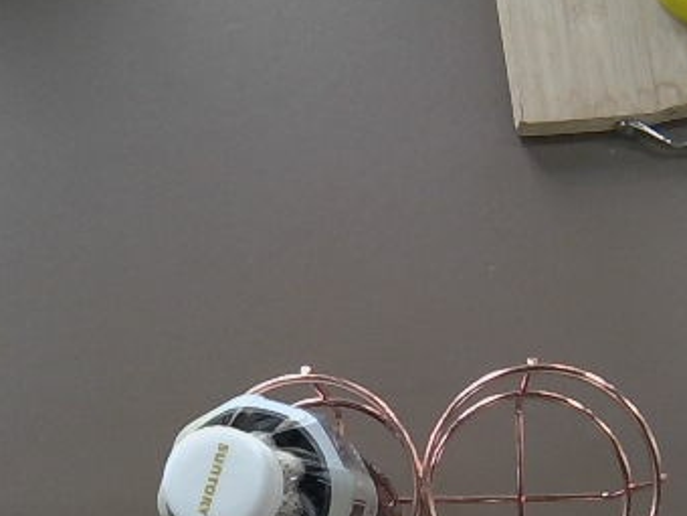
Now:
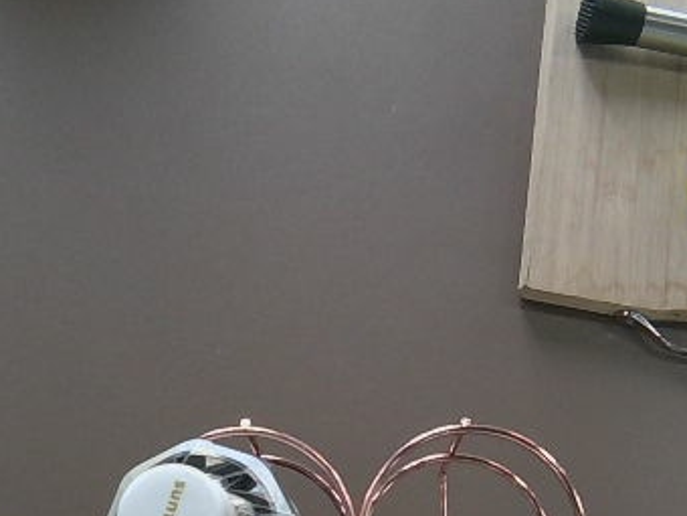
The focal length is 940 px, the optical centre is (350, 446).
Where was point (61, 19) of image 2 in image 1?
out of view
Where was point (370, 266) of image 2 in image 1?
[370, 143]
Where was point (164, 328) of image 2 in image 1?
[196, 250]
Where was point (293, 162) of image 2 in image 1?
[273, 66]
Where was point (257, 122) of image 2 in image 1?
[229, 38]
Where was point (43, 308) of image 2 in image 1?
[81, 261]
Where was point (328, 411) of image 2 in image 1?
[366, 287]
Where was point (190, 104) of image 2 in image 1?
[163, 38]
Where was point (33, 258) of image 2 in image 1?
[59, 217]
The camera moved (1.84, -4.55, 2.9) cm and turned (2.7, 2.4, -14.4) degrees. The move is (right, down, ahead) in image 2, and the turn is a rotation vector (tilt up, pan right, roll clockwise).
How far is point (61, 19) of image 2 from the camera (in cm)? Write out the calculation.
Match in image 1: out of view, so can't triangulate
Depth by eye ≈ 57.2 cm
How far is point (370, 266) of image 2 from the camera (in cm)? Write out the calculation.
Match in image 1: (370, 143)
Lens distortion: small
Corrected for the turn = (370, 143) rotated by (-2.7, -2.4, 14.4) degrees = (399, 201)
Parallax in y = 201 − 266 = -65 px
Pixels from centre = 201 − 446 = -245 px
Depth = (focal length × move down − pixels from centre × move ahead) ÷ parallax = (940 × (-4.55) − (-245) × 2.9) ÷ (-65) = (-4277 − (-710.5)) ÷ (-65) = -3566.5 ÷ (-65) = 54.9 cm
